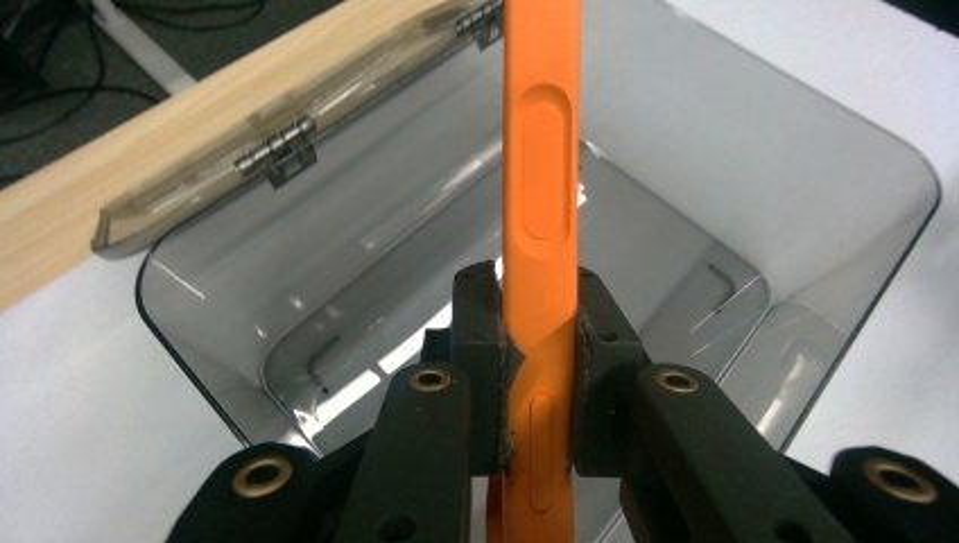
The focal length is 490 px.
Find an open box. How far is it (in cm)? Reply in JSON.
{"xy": [727, 170], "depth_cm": 24.4}
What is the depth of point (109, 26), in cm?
129.9
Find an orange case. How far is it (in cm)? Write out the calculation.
Pixel: (539, 191)
Opposite edges: (503, 270), (577, 272)
Apparent span = sqrt((577 - 503)^2 + (272 - 270)^2) = 74 px
Actual span: about 1.3 cm
Distance from the camera = focal length * actual span / apparent span = 490 * 1.3 / 74 = 8.6 cm
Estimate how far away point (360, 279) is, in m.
0.253
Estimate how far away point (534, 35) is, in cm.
8.0
